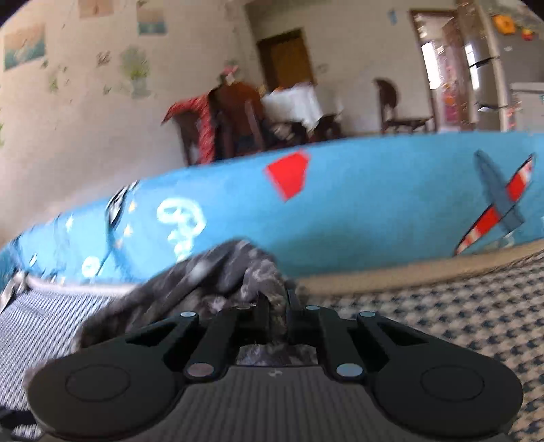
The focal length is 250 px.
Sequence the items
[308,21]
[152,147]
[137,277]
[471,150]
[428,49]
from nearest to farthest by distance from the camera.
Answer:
[471,150]
[137,277]
[152,147]
[428,49]
[308,21]

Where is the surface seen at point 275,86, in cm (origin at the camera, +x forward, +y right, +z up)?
(346.8, 2.3, 234.0)

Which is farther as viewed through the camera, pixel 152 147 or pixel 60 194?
pixel 152 147

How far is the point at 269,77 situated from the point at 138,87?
8.433 feet

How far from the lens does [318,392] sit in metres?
0.049

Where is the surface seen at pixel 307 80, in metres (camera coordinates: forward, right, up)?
(3.376, 0.513, 2.419)

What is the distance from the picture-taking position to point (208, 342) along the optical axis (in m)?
0.069

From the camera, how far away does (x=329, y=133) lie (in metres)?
2.263

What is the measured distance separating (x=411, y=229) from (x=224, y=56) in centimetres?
268.6

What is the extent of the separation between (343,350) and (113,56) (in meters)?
2.012

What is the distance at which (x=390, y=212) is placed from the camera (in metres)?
0.288

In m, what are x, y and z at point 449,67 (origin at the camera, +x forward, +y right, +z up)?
(2.370, 2.552, 2.450)

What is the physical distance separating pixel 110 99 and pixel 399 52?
139.65 inches

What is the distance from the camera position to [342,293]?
0.961ft

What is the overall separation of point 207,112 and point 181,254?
121.1 cm

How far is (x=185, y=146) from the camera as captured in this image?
66.25 inches

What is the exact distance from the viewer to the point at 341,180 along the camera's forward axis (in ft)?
0.975

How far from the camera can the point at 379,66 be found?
2773 millimetres

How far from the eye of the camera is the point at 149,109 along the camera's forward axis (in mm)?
1501

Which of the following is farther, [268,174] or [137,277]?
[137,277]

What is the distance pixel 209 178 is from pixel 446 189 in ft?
1.056

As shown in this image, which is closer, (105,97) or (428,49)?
(105,97)

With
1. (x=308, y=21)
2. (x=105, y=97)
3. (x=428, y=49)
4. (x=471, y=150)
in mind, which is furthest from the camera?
(x=308, y=21)
